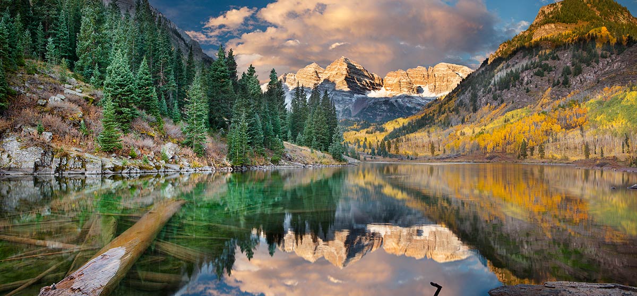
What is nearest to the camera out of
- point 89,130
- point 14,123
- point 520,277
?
point 520,277

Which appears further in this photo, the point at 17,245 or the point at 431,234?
the point at 431,234

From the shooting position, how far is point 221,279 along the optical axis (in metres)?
7.95

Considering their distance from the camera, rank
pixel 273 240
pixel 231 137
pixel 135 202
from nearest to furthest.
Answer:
pixel 273 240, pixel 135 202, pixel 231 137

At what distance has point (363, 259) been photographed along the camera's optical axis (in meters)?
9.72

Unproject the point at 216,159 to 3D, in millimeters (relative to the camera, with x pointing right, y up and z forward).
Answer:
(-16775, -1840, 53875)

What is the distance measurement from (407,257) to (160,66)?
6192 cm

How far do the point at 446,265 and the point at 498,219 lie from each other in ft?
24.3

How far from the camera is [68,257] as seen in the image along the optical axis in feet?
27.3

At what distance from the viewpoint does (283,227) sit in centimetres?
1351

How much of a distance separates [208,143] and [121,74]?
1747 centimetres

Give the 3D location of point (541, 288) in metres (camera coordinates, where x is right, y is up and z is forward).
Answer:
(4.77, -3.00, 6.98)

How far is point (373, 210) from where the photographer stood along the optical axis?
1806cm

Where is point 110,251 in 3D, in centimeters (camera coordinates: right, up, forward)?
(-537, -266, 844)

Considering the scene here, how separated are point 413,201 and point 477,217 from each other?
5.80 metres

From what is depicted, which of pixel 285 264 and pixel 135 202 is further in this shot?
pixel 135 202

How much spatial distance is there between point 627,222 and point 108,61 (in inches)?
2498

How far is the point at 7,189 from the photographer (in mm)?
20281

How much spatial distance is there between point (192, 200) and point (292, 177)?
72.0 feet

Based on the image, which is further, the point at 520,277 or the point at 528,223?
the point at 528,223

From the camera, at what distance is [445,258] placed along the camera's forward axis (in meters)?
9.77

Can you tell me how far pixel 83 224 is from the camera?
12.1 meters

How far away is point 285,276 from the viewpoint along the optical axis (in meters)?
8.34
